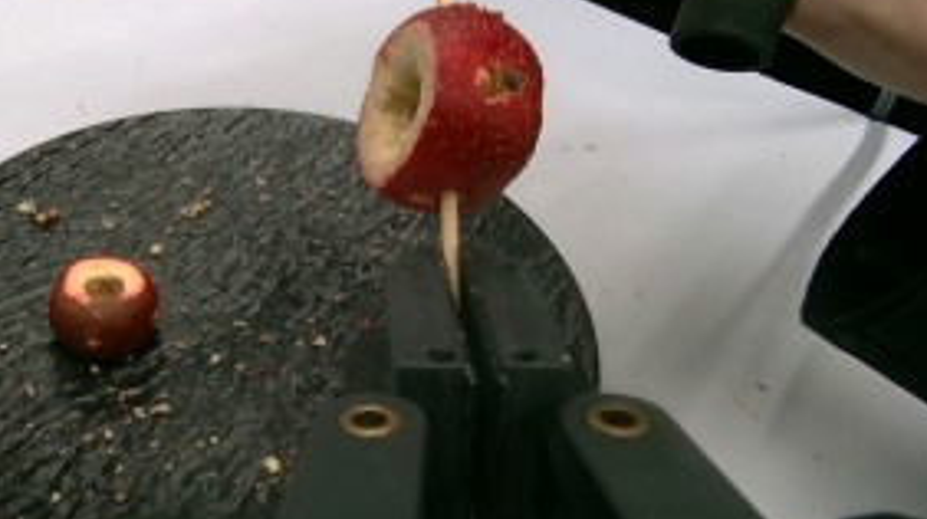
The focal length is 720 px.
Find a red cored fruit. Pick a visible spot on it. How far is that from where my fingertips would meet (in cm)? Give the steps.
Where the fingertips would meet: pixel (439, 313), depth ≈ 11.4 cm
Red cored fruit: pixel (451, 100), depth ≈ 8.4 cm
Ahead = object depth - fingertip depth = 8.4 - 11.4 = -3.0 cm
Right of the fingertips ≈ -0.1 cm
Down from the fingertips ≈ -2.7 cm
Total distance = √(ahead² + right² + down²) = √((-3.0)² + (-0.1)² + (-2.7)²) = 4.0 cm
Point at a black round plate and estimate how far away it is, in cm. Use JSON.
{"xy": [31, 441], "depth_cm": 17.5}
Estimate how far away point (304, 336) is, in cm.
22.2
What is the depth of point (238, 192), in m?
0.268
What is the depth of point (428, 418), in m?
0.078
